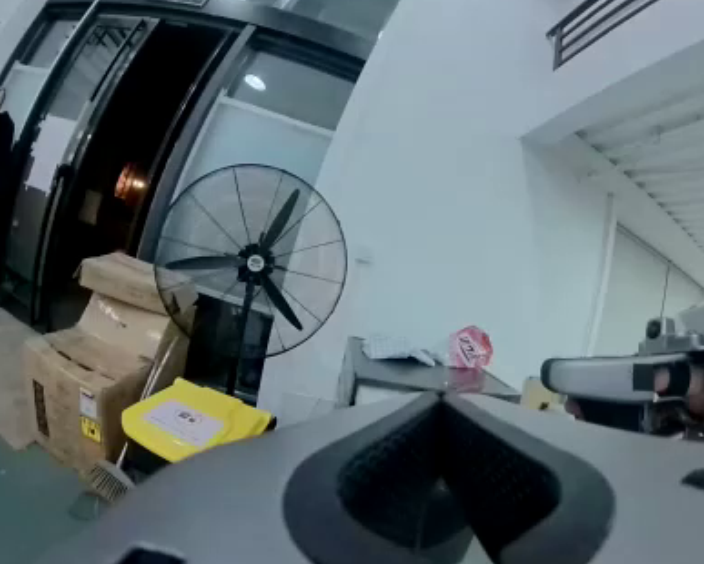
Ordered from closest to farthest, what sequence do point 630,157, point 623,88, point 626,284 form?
point 623,88
point 630,157
point 626,284

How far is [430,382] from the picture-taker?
0.82 m

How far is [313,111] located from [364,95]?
51.6 centimetres

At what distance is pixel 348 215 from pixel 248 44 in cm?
156.0

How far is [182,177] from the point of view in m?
1.66

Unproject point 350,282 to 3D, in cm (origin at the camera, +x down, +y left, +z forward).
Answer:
(0.5, 1.1, 149.0)

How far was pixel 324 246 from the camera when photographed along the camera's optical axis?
1.25 meters

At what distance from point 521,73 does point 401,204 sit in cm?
151.4

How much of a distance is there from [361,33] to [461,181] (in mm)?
1408

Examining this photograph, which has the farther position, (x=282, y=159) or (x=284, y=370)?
(x=282, y=159)

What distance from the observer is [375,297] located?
1508mm

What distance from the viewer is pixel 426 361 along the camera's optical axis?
3.331 ft

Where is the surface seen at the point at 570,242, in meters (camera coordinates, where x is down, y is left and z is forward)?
(-0.288, -1.648, 1.642)

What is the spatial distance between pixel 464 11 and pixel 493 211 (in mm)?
1636

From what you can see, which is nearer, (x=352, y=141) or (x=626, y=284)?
(x=352, y=141)

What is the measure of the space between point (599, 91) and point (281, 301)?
187.1cm

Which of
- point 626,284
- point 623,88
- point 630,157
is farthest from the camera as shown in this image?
point 626,284

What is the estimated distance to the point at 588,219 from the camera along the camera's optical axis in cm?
165.3

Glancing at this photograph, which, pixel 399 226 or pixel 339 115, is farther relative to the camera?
pixel 339 115

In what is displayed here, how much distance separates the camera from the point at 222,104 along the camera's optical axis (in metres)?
1.67

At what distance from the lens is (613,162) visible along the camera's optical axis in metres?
1.50

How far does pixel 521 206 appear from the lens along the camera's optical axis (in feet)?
5.14

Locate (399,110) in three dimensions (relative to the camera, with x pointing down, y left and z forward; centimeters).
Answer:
(-102.0, -23.4, 143.6)
